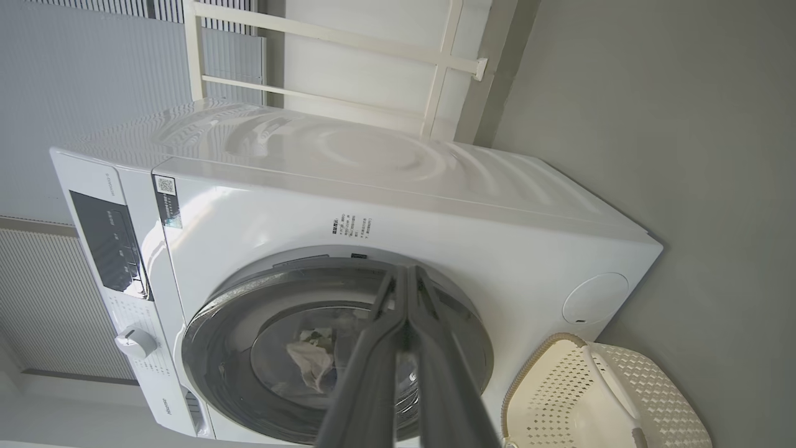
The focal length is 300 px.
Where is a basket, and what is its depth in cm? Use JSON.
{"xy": [592, 397], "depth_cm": 51.0}
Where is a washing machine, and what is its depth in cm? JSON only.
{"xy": [250, 207], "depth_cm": 33.9}
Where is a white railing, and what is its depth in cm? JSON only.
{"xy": [468, 66], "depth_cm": 97.2}
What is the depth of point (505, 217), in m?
0.383
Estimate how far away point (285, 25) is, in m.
0.875
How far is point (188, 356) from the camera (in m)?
0.383
